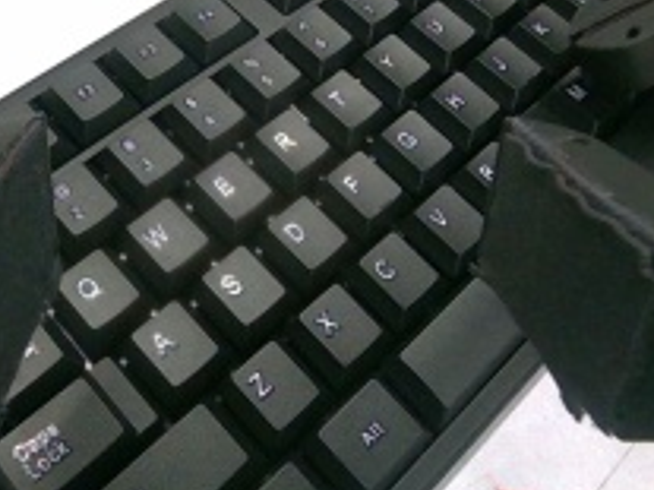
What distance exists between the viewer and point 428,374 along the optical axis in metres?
0.14

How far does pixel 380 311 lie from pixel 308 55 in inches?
2.65

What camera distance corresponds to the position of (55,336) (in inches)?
5.14

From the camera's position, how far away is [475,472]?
0.513 feet

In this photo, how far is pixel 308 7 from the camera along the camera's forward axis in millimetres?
182

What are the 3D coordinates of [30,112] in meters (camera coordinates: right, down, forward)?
(-0.068, -0.030, 0.148)

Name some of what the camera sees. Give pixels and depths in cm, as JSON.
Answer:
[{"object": "keyboard", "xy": [298, 194], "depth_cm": 15.8}]

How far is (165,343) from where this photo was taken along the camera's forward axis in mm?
133

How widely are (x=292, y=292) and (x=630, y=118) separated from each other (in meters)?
0.11

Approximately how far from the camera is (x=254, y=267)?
144 mm

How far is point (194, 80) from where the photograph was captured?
0.537 feet

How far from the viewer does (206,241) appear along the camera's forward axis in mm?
144

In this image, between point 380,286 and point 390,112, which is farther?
point 390,112

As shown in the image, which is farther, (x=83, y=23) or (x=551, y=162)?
(x=83, y=23)

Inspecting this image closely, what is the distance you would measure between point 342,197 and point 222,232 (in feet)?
0.09

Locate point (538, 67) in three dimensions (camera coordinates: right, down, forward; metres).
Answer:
(0.054, -0.046, 0.185)

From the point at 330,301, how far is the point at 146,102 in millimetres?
65

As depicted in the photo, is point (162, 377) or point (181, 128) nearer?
point (162, 377)
